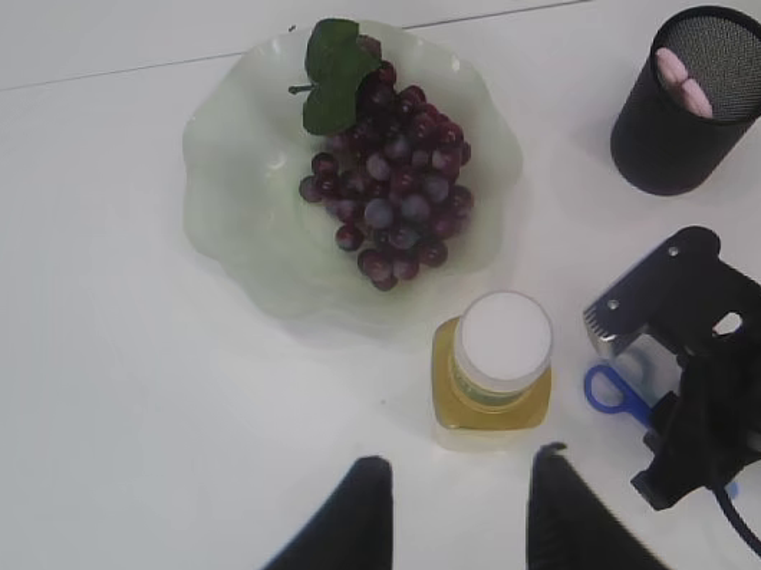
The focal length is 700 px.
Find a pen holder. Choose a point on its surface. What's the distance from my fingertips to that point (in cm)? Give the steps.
Where the fingertips would meet: pixel (461, 507), depth ≈ 12.0 cm
Pen holder: pixel (666, 147), depth ≈ 46.3 cm
Ahead = object depth - fingertip depth = 46.3 - 12.0 = 34.3 cm
Right of the fingertips ≈ 14.0 cm
Down from the fingertips ≈ -14.5 cm
Distance = √(ahead² + right² + down²) = √(34.3² + 14.0² + (-14.5)²) = 39.8 cm
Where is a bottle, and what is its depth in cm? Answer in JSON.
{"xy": [491, 352], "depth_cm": 27.9}
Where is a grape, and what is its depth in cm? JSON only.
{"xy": [379, 214], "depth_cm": 43.5}
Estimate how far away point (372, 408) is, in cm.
48.1
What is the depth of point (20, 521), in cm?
46.0
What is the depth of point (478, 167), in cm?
48.1
